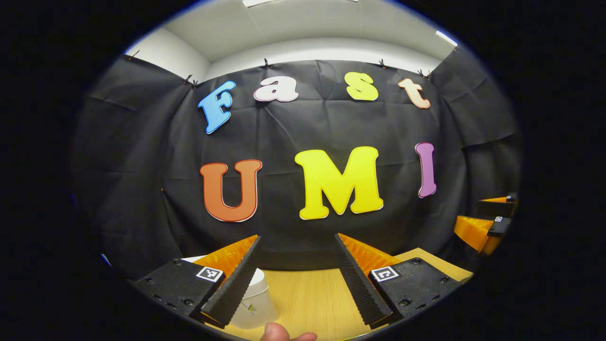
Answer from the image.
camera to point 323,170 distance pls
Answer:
546 millimeters
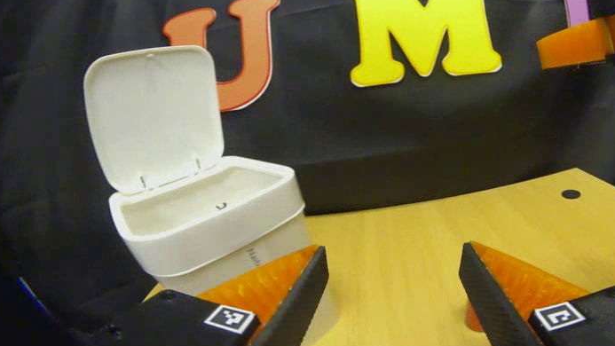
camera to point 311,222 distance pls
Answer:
674 millimeters
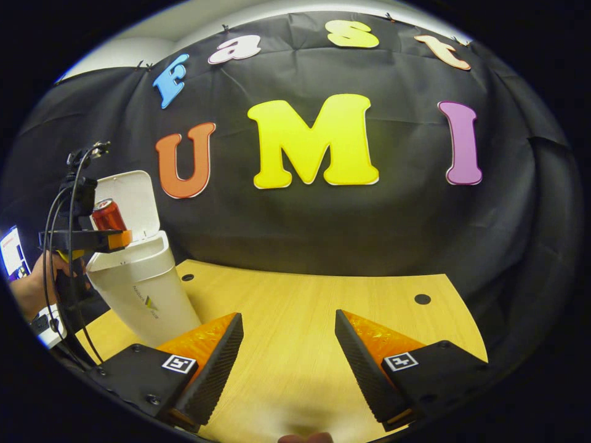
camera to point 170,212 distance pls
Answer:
669 millimeters
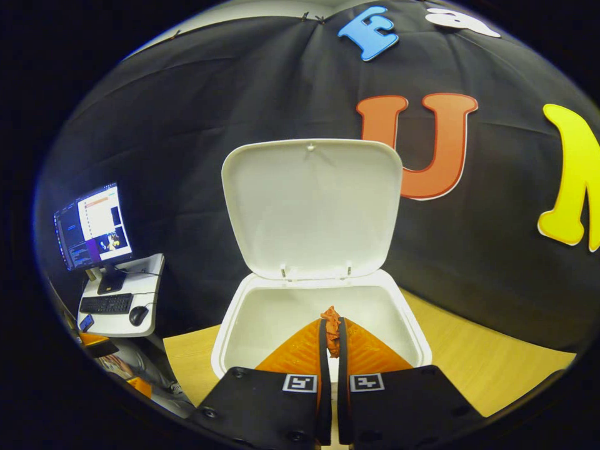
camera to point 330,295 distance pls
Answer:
285 millimeters
